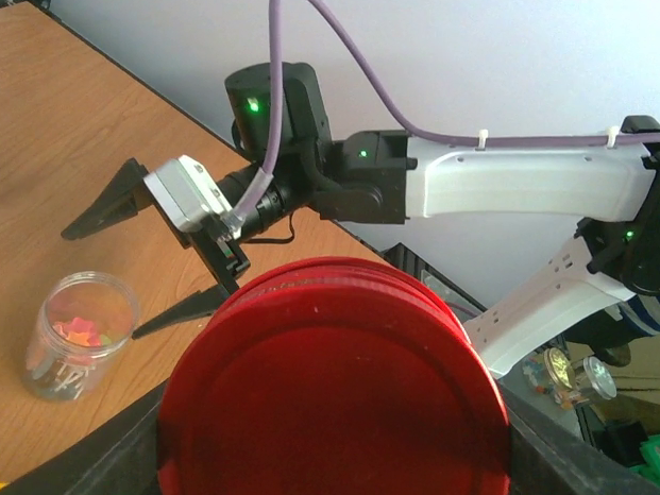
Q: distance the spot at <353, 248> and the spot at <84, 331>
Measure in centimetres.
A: Approx. 48.8 cm.
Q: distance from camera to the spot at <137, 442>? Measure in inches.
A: Approx. 2.7 in.
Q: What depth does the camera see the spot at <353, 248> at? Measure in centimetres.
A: Approx. 73.3 cm.
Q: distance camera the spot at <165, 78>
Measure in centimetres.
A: Approx. 70.0 cm.
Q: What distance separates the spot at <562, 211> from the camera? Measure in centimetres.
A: Approx. 32.5 cm.
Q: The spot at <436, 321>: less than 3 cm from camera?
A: Nope.
